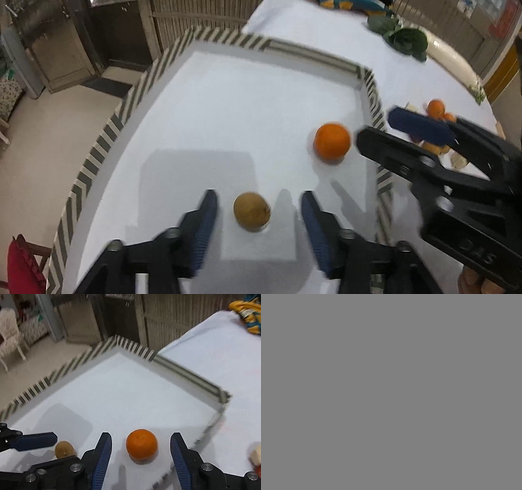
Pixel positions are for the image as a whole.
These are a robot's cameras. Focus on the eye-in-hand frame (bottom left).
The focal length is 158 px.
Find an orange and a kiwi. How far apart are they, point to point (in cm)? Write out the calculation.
Orange: at (141, 445), depth ≈ 14.2 cm
Kiwi: at (64, 449), depth ≈ 15.6 cm
Difference across the image ≈ 8.6 cm
Depth difference = 15.6 − 14.2 = 1.4 cm
Distance = √(difference across the image² + depth difference²) = √(8.6² + 1.4²) = 8.7 cm
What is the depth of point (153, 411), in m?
0.197
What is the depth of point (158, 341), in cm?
108.2
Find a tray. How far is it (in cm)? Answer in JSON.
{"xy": [191, 372], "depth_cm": 18.4}
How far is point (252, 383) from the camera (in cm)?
20.5
